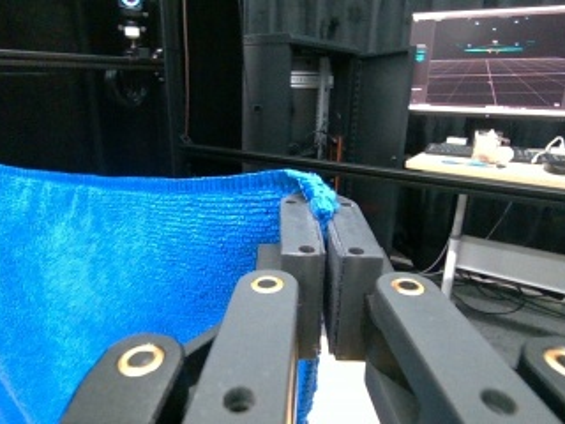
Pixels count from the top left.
What's the camera depth reading for the surface at column 355, row 135? 2.02 metres.
Estimate the real-world distance between the surface at column 112, row 115 and the surface at column 323, row 90. 1.10 metres.
What distance is the surface at column 112, row 115 from the camera at? 1.38 metres.
